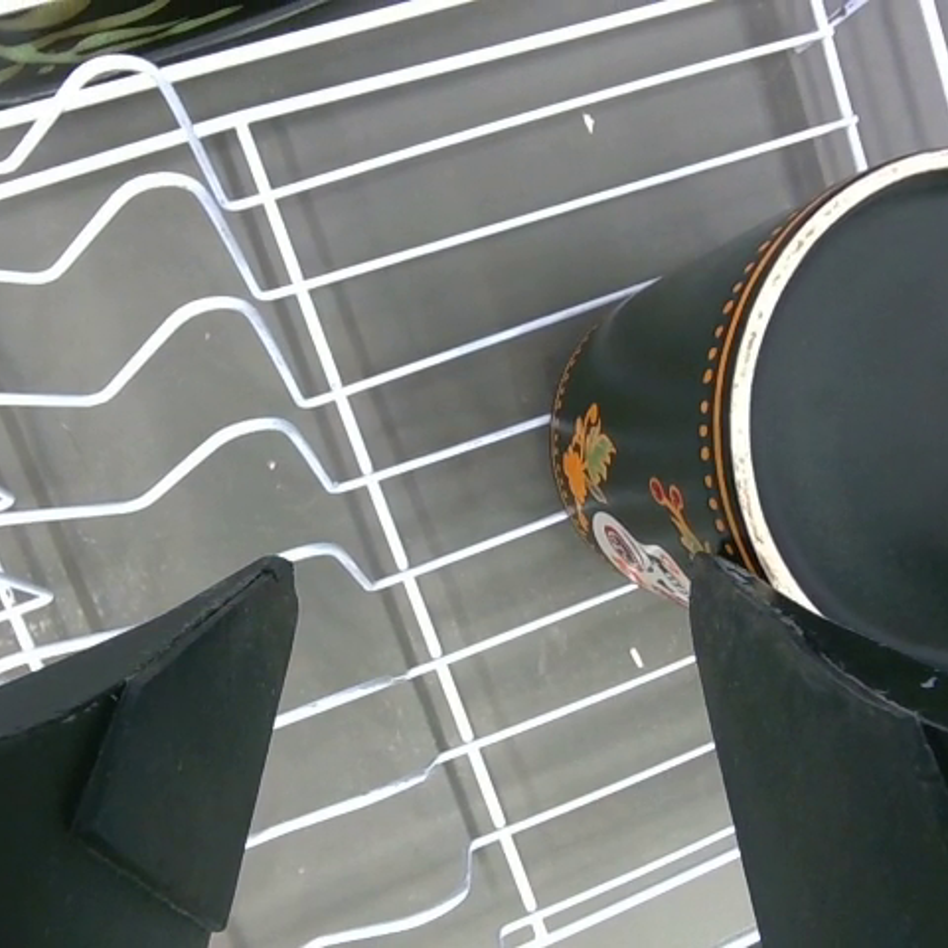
In the image, the black plate at pixel column 6, row 60 is, relative to the mug at pixel column 850, row 405, on the left.
In the photo, the dish rack at pixel column 297, row 360 appears, relative to the mug at pixel column 850, row 405, more to the left.
the on-screen vertical direction for getting the black plate at pixel column 6, row 60 to the dish rack at pixel column 297, row 360 is down
